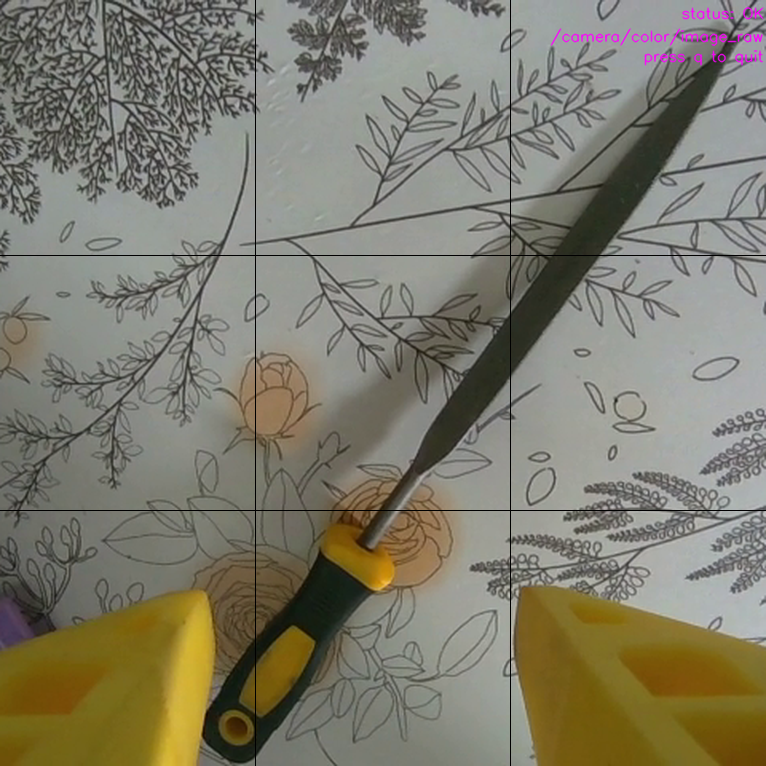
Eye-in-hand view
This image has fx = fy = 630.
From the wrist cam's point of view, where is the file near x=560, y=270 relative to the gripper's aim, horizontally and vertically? Move 1.5 in to the right and 1.6 in up.
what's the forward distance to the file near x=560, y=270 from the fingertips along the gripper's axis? Around 1.8 in to go.
